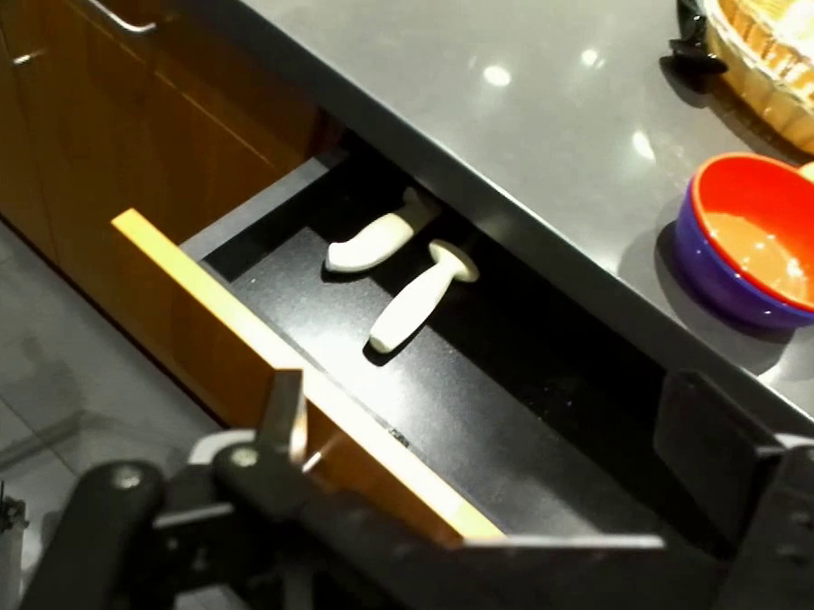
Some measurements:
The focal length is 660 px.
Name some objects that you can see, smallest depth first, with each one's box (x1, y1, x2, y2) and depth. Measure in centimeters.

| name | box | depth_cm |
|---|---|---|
| open drawer | [114, 152, 708, 541] | 53.0 |
| white handled utensil | [369, 239, 479, 354] | 54.2 |
| white handled utensil | [326, 188, 440, 273] | 57.0 |

